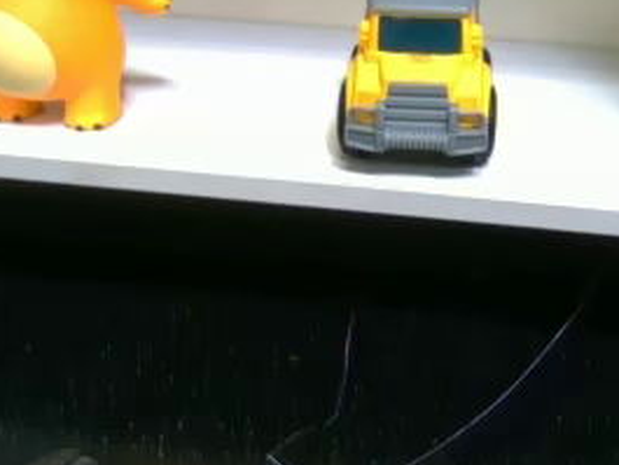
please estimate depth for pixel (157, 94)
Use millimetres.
388 mm
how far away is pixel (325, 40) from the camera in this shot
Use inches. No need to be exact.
18 in
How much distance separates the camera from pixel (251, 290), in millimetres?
404 mm
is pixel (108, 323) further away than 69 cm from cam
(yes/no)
no
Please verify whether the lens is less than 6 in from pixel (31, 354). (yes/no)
no
